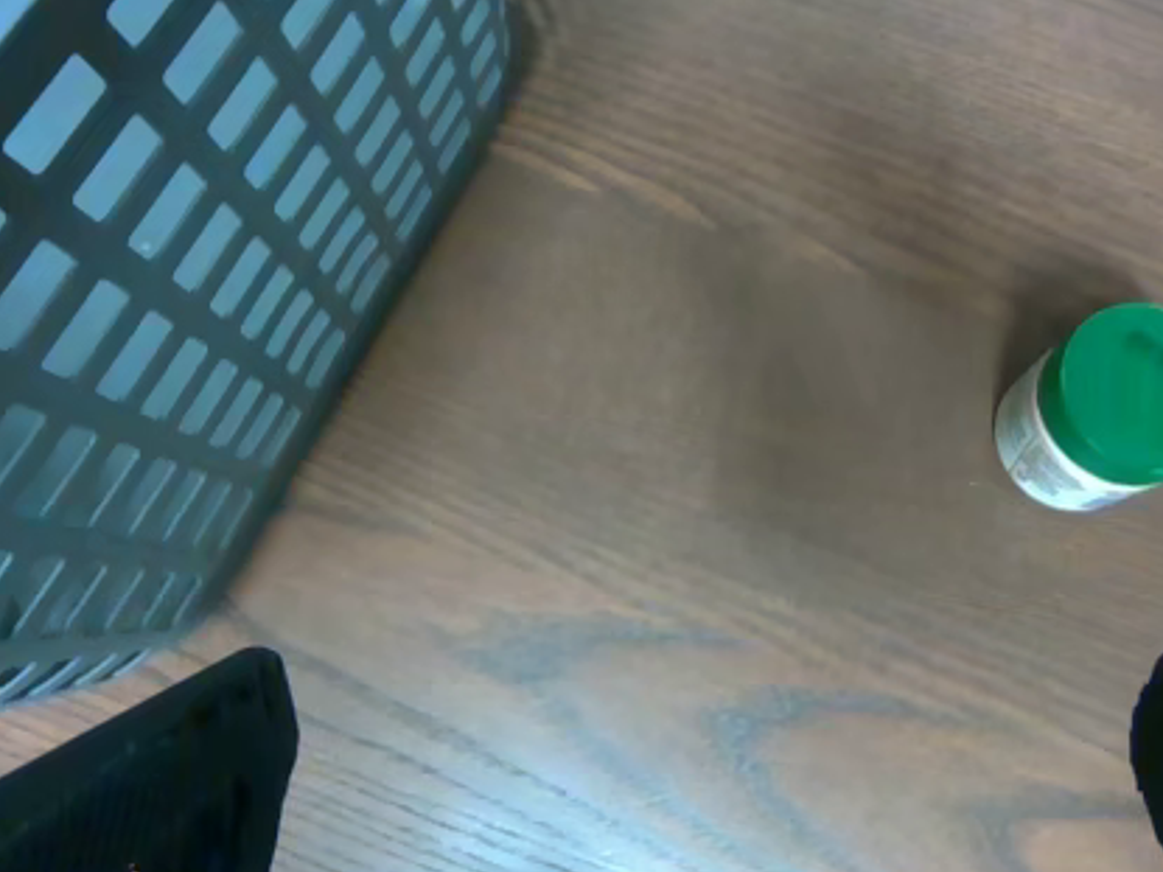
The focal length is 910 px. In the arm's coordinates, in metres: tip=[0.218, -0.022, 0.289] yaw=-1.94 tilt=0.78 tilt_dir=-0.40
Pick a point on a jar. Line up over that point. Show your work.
Jar: pixel (1113, 419)
Where the gripper would land: (681, 691)
Error right in the picture ≈ 0.155 m
Error up in the picture ≈ 0.094 m
Picture right, in the arm's axes = (cos(yaw), sin(yaw)) = (cos(-1.94), sin(-1.94)) = (-0.361, -0.933)
Picture up, in the arm's axes = (-sin(yaw), cos(yaw)) = (0.933, -0.361)
Move = error right × picture right + error up × picture up = 0.155 × (-0.361, -0.933) + 0.094 × (0.933, -0.361) = (0.032, -0.179) m
Target = tip + move = (0.218, -0.022) + (0.032, -0.179) = (0.250, -0.201) m
Distance to move = √(0.032² + (-0.179)²) = 0.182 m
Lined up before moving (within 0.02 m)? 0.182 ≥ 0.02, so no
